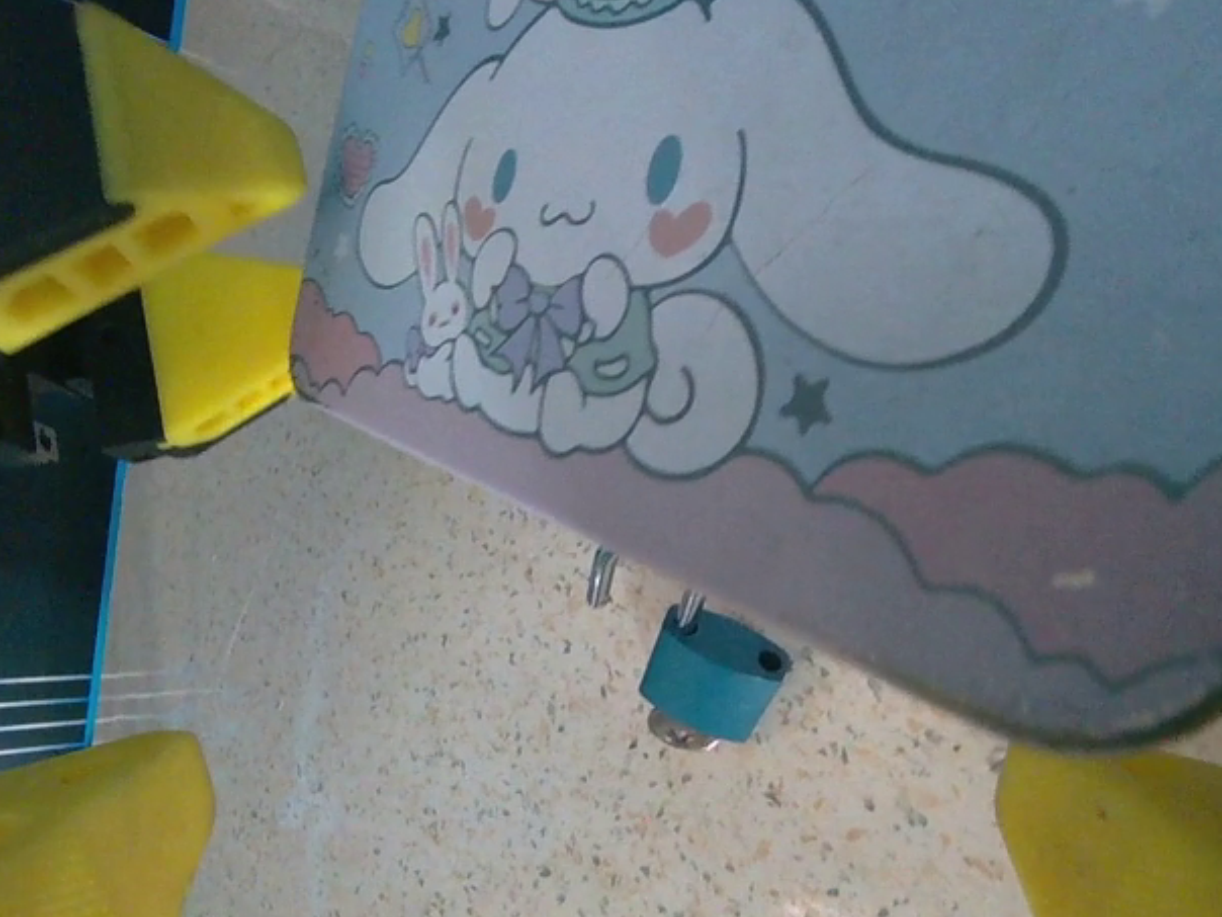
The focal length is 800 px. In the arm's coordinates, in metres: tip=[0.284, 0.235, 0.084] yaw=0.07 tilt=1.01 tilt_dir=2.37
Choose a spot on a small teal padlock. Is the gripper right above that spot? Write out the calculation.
Small teal padlock: at (715, 675)
Going straight down, the gripper lands at: (900, 725)
Offset right in the image ≈ -0.024 m
Offset up in the image ≈ 0.010 m
Image right, in the arm's axes = (cos(yaw), sin(yaw)) = (cos(0.07), sin(0.07)) = (0.998, 0.070)
Image up, in the arm's axes = (-sin(yaw), cos(yaw)) = (-0.070, 0.998)
Move = offset right × image right + offset up × image up = -0.024 × (0.998, 0.070) + 0.010 × (-0.070, 0.998) = (-0.025, 0.008) m
Goal = tip + move = (0.284, 0.235) + (-0.025, 0.008) = (0.259, 0.243) m
Length of the move = √((-0.025)² + 0.008²) = 0.026 m
Lined up (within 0.02 m)? 0.026 ≥ 0.02, so no
